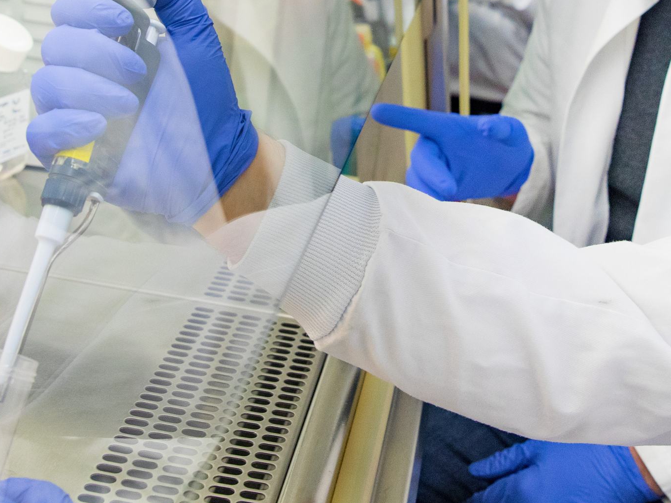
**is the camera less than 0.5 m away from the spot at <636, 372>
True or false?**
false

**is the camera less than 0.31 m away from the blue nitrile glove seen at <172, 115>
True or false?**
false

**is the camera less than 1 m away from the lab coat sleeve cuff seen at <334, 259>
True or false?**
true

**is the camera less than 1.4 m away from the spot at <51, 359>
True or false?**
true

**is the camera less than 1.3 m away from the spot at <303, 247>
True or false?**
true

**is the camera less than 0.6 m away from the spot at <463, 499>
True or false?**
false

